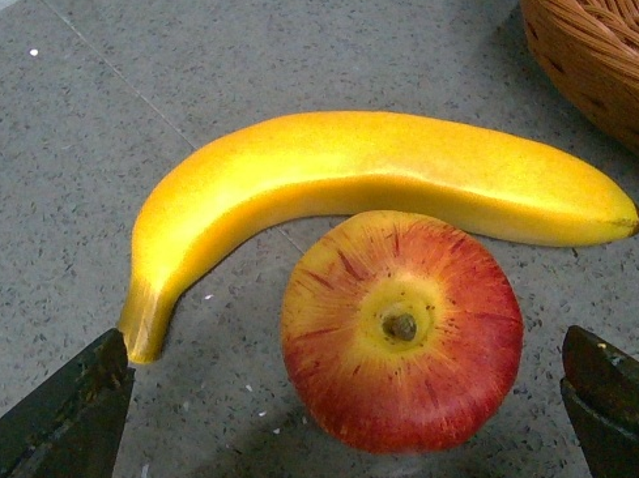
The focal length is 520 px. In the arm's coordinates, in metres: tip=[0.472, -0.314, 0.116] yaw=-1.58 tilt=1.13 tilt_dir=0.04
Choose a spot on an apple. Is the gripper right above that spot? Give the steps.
Apple: at (403, 331)
Going straight down, the gripper lands at: (332, 386)
Error right in the picture ≈ 0.018 m
Error up in the picture ≈ 0.012 m
Picture right, in the arm's axes = (cos(yaw), sin(yaw)) = (cos(-1.58), sin(-1.58)) = (-0.009, -1.000)
Picture up, in the arm's axes = (-sin(yaw), cos(yaw)) = (1.000, -0.009)
Move = error right × picture right + error up × picture up = 0.018 × (-0.009, -1.000) + 0.012 × (1.000, -0.009) = (0.012, -0.018) m
New position = tip + move = (0.472, -0.314) + (0.012, -0.018) = (0.484, -0.332) m
Length of the move = √(0.012² + (-0.018)²) = 0.022 m
Lined up (within 0.02 m)? 0.022 ≥ 0.02, so no
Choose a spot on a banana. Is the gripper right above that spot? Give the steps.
Banana: at (379, 171)
Going straight down, the gripper lands at: (332, 386)
Error right in the picture ≈ 0.020 m
Error up in the picture ≈ 0.081 m
Picture right, in the arm's axes = (cos(yaw), sin(yaw)) = (cos(-1.58), sin(-1.58)) = (-0.009, -1.000)
Picture up, in the arm's axes = (-sin(yaw), cos(yaw)) = (1.000, -0.009)
Move = error right × picture right + error up × picture up = 0.020 × (-0.009, -1.000) + 0.081 × (1.000, -0.009) = (0.081, -0.021) m
New position = tip + move = (0.472, -0.314) + (0.081, -0.021) = (0.553, -0.335) m
Length of the move = √(0.081² + (-0.021)²) = 0.084 m
Lined up (within 0.02 m)? 0.084 ≥ 0.02, so no
